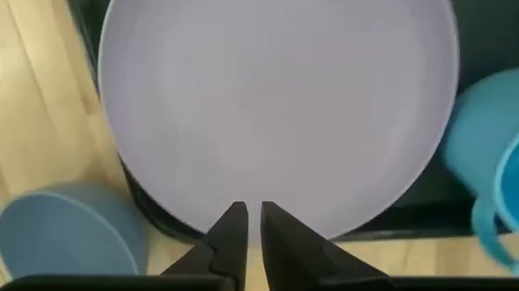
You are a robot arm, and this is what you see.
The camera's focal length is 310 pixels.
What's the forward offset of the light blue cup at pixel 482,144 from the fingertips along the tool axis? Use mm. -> 73 mm from the fingertips.
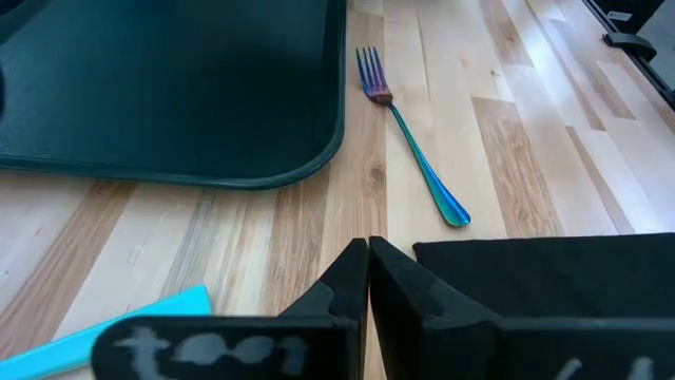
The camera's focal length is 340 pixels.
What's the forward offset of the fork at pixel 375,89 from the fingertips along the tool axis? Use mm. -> 238 mm from the fingertips.
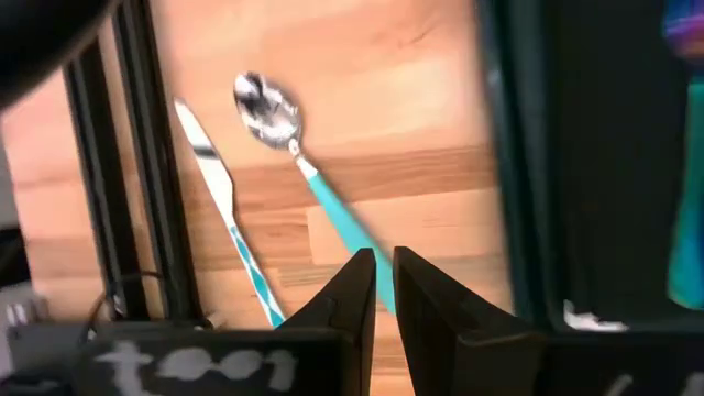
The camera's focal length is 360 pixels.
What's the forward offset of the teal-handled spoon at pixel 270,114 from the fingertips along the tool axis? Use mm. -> 162 mm from the fingertips.
